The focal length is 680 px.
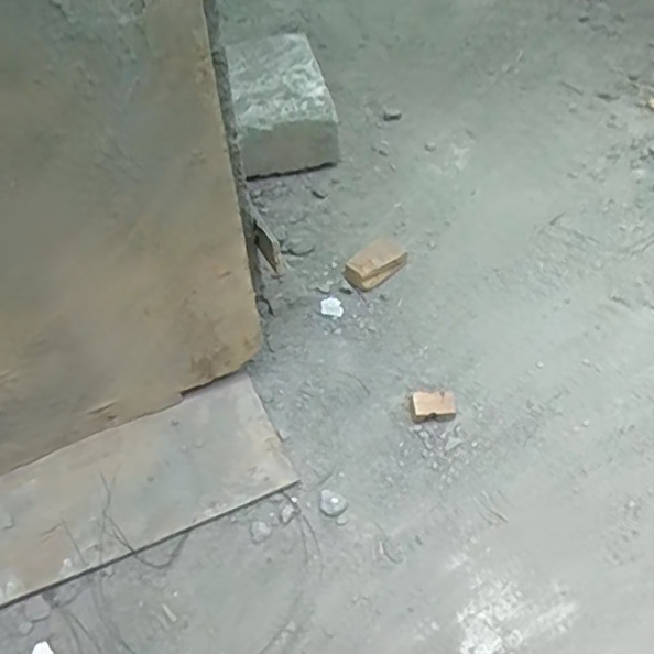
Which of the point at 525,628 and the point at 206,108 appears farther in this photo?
the point at 525,628

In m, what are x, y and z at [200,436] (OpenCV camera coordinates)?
(-0.151, 0.131, 0.820)

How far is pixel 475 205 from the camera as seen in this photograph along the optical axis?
3.635 feet

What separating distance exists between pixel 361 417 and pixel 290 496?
13.6 centimetres

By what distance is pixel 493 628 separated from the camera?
682 mm

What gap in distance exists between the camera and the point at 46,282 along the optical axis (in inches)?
25.86

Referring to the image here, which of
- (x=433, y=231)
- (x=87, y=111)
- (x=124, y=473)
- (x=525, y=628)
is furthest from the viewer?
(x=433, y=231)

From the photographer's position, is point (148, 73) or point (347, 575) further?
point (347, 575)

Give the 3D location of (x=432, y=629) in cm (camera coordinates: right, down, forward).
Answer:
(10.5, 30.3, 68.5)

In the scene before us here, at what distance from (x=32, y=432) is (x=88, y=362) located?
0.111m

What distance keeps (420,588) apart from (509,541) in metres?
0.111

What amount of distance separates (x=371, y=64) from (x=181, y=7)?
96.9 centimetres

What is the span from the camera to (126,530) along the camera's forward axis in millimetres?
745

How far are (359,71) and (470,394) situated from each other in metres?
0.831

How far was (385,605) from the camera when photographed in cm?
70.4

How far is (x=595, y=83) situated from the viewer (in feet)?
4.310

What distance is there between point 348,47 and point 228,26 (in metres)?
0.265

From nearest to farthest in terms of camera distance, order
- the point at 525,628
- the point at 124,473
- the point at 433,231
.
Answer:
the point at 525,628 → the point at 124,473 → the point at 433,231

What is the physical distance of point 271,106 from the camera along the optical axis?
1.139 meters

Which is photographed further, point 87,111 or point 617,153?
point 617,153

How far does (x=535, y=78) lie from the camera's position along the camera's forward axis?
1.349 meters

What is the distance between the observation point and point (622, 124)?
122.0 centimetres

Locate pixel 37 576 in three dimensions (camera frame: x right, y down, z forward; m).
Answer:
(-0.306, 0.264, 0.725)
